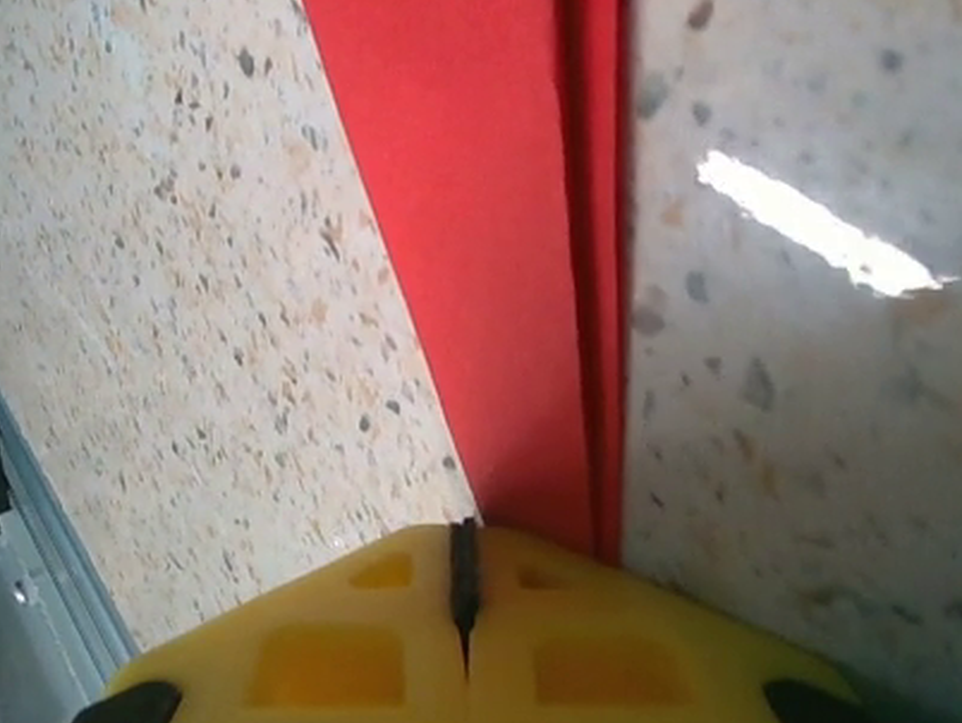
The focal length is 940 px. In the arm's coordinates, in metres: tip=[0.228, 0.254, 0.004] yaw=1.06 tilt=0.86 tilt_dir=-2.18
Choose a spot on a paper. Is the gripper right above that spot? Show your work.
Paper: pixel (434, 8)
Where the gripper would land: (500, 562)
Offset right in the image ~ -0.005 m
Offset up in the image ~ 0.054 m
Image right, in the arm's axes = (cos(yaw), sin(yaw)) = (cos(1.06), sin(1.06)) = (0.489, 0.872)
Image up, in the arm's axes = (-sin(yaw), cos(yaw)) = (-0.872, 0.489)
Move = offset right * image right + offset up * image up = -0.005 * (0.489, 0.872) + 0.054 * (-0.872, 0.489) = (-0.050, 0.022) m
Goal = tip + move = (0.228, 0.254) + (-0.050, 0.022) = (0.178, 0.276) m
Length of the move = sqrt((-0.050)**2 + 0.022**2) = 0.055 m
Lined up (within 0.02 m)? 0.055 >= 0.02, so no
